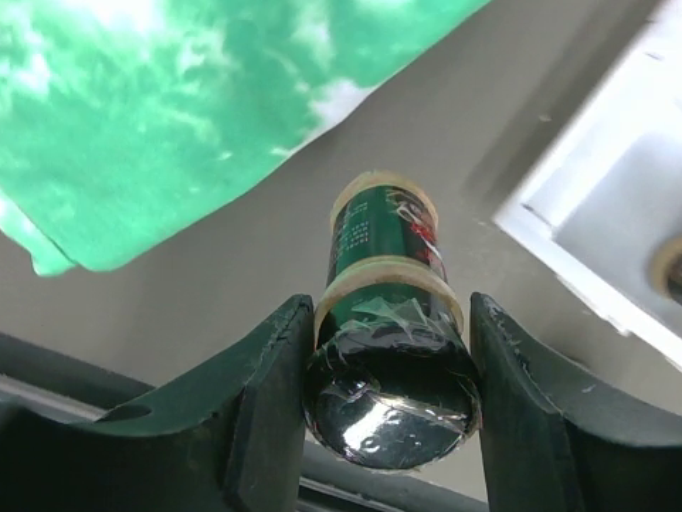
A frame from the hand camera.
> Given 700 millimeters, is the surface at (665, 382) nearer the camera than that?
yes
> I'd like to know the distance between the surface at (309, 329) and the surface at (549, 46).
215 millimeters
> How far away does the surface at (186, 426) sit from the point where this was shot?
67 millimeters
> Please tell me the depth of the surface at (392, 351) as seen from the camera.
118 millimeters
> If you stretched a string from the surface at (54, 68) straight to the surface at (665, 382), how long would it be?
377 millimeters
> What's the depth of the surface at (309, 329) in this frame?
135 millimeters
